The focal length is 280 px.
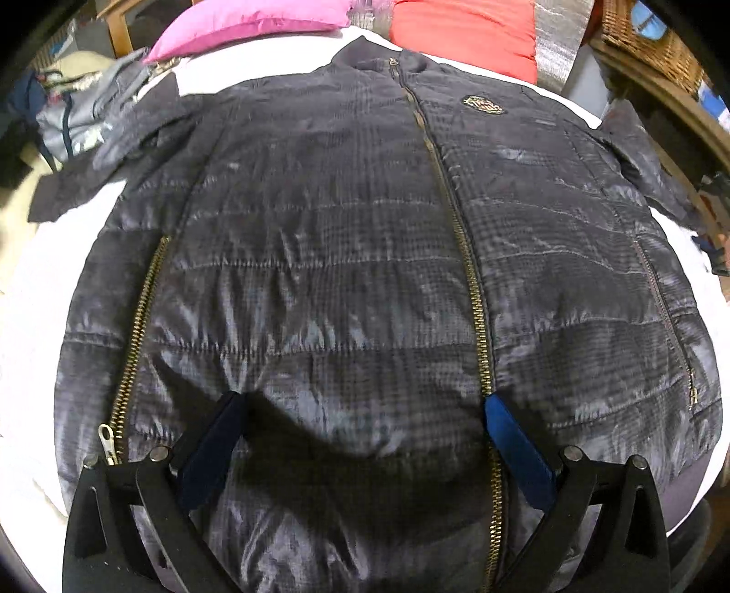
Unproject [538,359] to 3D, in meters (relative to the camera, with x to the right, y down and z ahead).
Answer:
(0.074, 0.019, 0.101)

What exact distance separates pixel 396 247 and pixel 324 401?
7.9cm

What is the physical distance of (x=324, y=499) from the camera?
0.085 m

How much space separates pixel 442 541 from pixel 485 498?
0.023 metres

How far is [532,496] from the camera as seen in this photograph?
0.060 metres

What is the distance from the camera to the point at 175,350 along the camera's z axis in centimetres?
10.8

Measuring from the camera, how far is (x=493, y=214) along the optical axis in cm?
14.2

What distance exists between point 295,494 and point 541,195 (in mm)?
221

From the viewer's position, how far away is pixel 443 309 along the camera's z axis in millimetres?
118

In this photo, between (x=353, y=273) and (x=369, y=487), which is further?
(x=353, y=273)

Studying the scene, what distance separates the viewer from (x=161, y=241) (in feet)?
0.456

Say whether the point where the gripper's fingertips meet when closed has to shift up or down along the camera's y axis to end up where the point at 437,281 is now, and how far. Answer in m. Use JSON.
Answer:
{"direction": "up", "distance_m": 0.050}

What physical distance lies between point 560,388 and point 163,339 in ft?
0.597

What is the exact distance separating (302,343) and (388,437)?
0.051 metres

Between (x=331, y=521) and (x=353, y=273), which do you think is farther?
(x=353, y=273)

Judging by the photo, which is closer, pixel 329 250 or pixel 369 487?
pixel 369 487

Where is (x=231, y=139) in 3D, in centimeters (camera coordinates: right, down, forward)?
(-11.2, -14.7, 18.3)

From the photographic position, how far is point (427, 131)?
0.185 metres

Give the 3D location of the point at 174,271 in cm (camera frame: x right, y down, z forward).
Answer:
(-10.6, -2.4, 12.9)

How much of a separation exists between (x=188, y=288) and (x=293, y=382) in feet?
0.251

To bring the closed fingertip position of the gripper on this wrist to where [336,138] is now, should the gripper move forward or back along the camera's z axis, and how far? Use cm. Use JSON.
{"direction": "forward", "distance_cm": 4.7}

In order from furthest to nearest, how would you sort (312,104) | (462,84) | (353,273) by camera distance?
(462,84) → (312,104) → (353,273)

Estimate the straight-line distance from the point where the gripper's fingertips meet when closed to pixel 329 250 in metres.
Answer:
0.068

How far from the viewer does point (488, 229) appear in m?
0.137

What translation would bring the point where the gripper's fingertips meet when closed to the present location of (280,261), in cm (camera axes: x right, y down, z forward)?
(-4.1, -6.1, 0.0)

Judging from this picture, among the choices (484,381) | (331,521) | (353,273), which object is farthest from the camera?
(353,273)

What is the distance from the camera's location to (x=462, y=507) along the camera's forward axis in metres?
0.082
